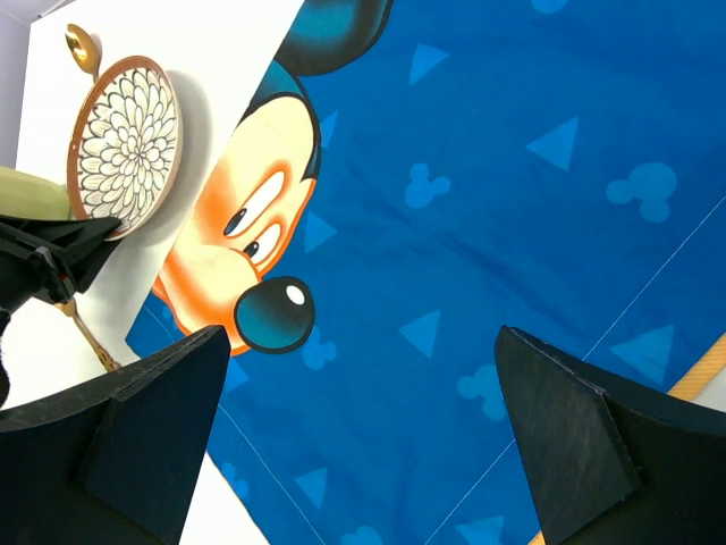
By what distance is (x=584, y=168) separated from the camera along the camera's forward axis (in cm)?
27.4

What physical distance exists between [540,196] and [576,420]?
0.222 metres

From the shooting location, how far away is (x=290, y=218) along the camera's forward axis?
390 mm

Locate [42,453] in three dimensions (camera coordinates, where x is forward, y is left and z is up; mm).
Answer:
(65, 46, -27)

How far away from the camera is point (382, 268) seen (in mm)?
340

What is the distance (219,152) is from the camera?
0.450 metres

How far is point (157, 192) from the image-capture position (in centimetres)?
48.8

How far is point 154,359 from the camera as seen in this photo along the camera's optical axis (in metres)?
0.108

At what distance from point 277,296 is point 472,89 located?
227 millimetres

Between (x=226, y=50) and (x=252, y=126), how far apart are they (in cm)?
10.3

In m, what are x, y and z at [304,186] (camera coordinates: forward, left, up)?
(0.385, 0.047, 0.072)

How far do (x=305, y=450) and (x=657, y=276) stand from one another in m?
0.278

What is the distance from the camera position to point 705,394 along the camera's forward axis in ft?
0.773

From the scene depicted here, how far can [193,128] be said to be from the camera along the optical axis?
475mm

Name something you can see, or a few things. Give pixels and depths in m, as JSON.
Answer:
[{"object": "plate", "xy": [123, 143], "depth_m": 0.532}]

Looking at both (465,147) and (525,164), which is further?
(465,147)

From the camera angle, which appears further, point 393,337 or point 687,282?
point 393,337

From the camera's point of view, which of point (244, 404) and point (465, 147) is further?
point (244, 404)
